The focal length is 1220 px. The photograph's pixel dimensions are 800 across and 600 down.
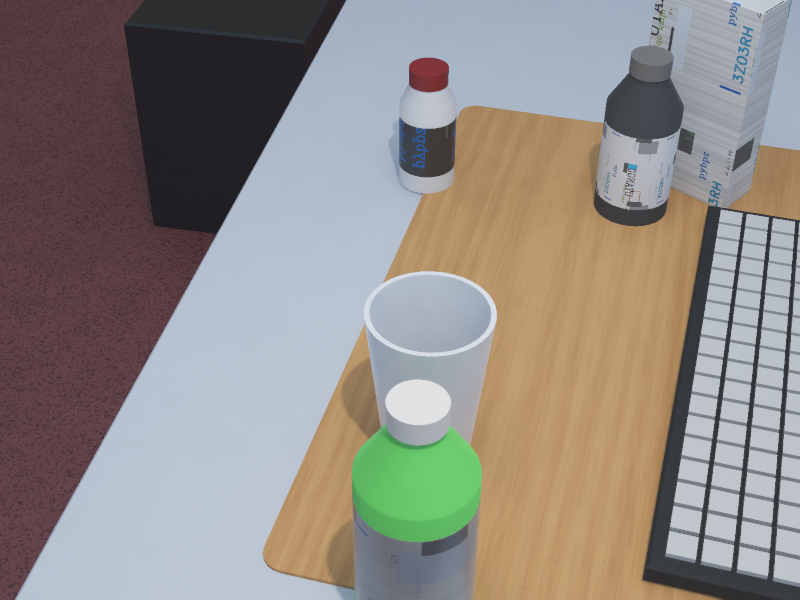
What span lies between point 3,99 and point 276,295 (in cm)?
180.2

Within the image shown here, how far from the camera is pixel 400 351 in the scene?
0.651 m

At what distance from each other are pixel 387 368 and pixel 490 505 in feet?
0.358

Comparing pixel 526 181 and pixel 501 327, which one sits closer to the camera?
pixel 501 327

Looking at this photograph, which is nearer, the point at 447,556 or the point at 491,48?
the point at 447,556

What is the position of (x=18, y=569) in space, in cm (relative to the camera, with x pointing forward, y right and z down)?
(155.0, -48.5, 34.2)

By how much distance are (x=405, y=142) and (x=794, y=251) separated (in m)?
0.299

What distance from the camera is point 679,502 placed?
689mm

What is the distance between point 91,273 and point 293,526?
1414mm

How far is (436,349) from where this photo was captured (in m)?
0.731

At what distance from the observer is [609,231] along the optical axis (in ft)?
3.019

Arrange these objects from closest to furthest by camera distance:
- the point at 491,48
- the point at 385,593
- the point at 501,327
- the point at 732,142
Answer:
1. the point at 385,593
2. the point at 501,327
3. the point at 732,142
4. the point at 491,48

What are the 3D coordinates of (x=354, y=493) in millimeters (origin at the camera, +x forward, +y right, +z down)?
(585, -22, 93)

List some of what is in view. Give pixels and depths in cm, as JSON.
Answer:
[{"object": "bottle", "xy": [639, 141], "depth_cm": 87.9}]

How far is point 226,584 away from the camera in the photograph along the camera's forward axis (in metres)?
0.667

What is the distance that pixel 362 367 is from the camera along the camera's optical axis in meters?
0.801

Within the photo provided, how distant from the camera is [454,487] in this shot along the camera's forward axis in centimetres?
56.8

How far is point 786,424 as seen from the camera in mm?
738
